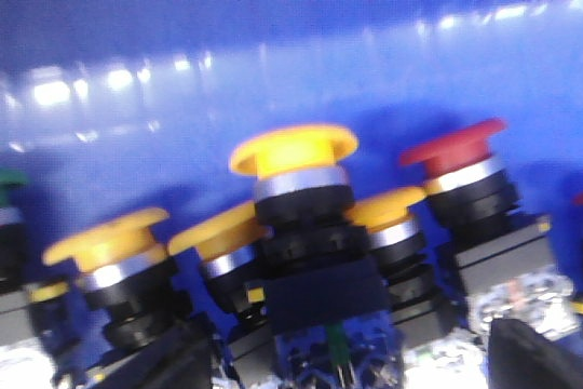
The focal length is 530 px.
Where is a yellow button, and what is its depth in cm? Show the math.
Location: (284, 150)
Edge pixels: (229, 162), (356, 137)
Size in pixels = √((356 − 229)² + (162 − 137)²) = 129 px
Real size ≈ 3.8 cm
Depth = focal length × real size / size in pixels = 530 × 3.8 / 129 = 15.6 cm
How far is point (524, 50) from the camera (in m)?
0.202
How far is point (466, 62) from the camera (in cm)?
19.9
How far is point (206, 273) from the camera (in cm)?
16.3
